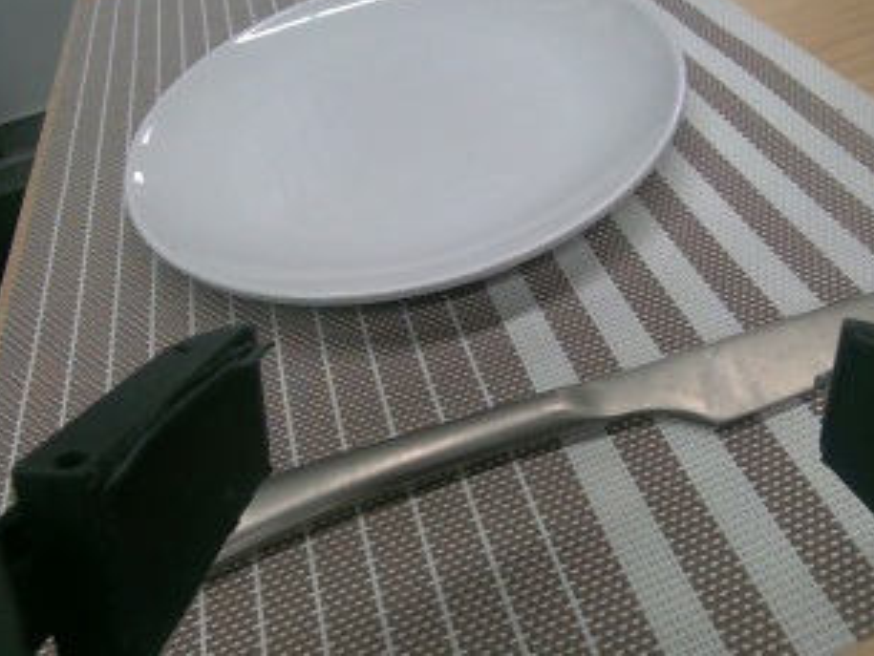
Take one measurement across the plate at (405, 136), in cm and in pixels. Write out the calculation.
Actual size ≈ 19.1 cm
Opposite edges: (126, 204), (682, 66)
Size in pixels = √((682 - 126)² + (204 - 66)²) = 573 px
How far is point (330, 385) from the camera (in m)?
0.17
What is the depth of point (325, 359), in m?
0.18
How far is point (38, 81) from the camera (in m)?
1.36
